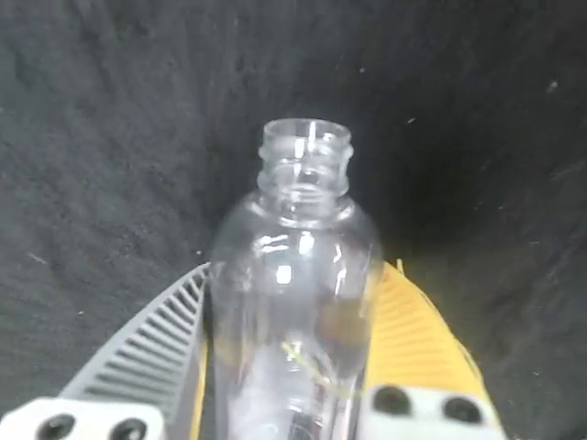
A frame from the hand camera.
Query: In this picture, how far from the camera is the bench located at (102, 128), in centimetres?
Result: 10.4cm
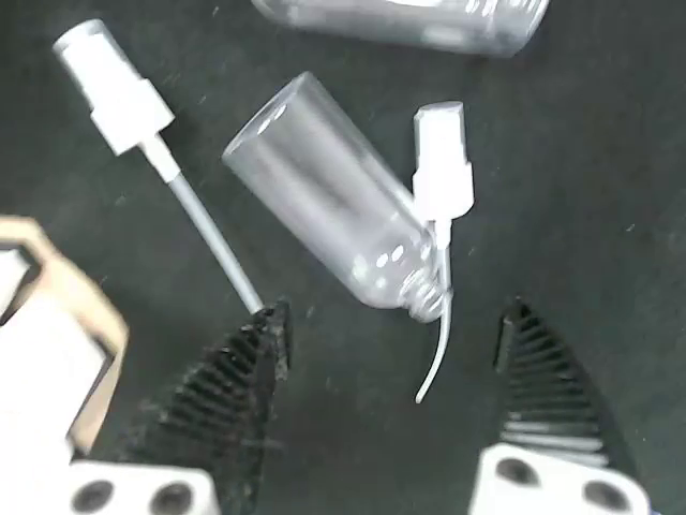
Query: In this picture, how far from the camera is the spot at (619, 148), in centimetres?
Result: 21.7cm
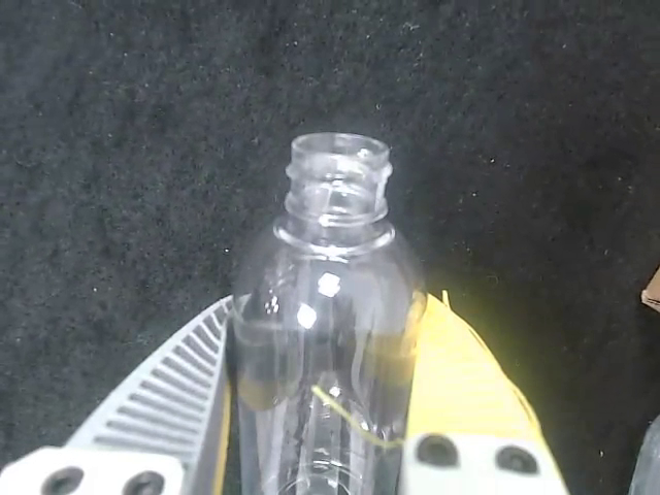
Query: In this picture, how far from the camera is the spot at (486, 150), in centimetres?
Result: 15.6cm
